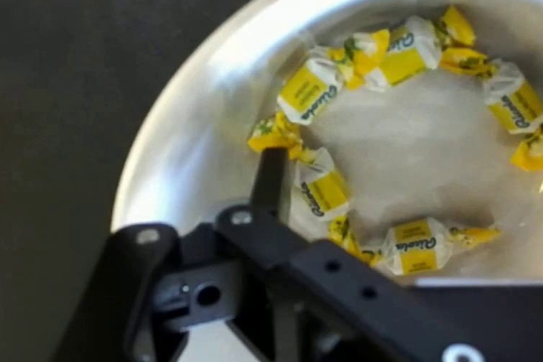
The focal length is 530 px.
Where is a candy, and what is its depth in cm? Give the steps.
Pixel: (421, 244)
Edges: (381, 252), (499, 232)
Apparent size = √((499 − 381)² + (252 − 232)²) = 120 px
True size ≈ 4.4 cm
Distance from the camera = focal length × true size / apparent size = 530 × 4.4 / 120 = 19.4 cm
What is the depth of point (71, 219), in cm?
21.1
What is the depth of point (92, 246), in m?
0.216
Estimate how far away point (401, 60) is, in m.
0.163
